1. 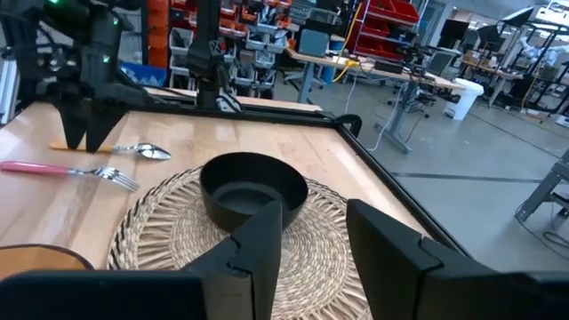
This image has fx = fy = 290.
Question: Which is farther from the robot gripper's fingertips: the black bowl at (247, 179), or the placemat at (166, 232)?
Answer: the black bowl

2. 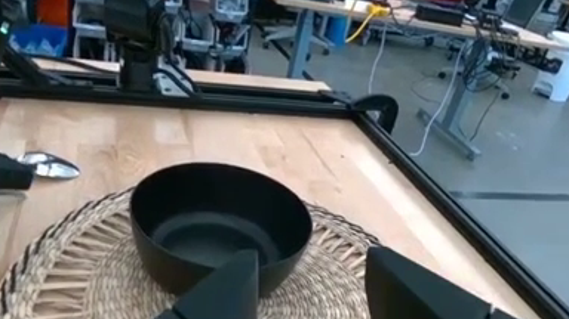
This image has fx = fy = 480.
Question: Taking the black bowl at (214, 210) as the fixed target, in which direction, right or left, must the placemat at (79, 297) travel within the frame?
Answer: right

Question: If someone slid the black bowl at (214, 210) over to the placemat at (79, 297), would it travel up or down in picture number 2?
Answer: down

